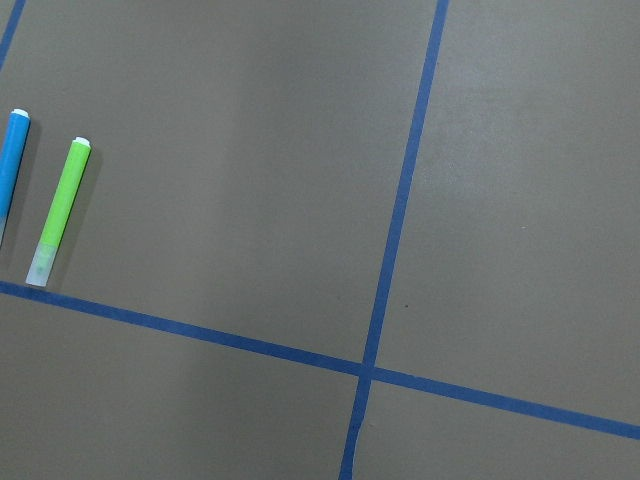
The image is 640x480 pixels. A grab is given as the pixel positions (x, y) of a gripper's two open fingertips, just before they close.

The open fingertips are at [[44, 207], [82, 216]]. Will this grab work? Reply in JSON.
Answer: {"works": true}

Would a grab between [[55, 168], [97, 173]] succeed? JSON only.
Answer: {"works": true}

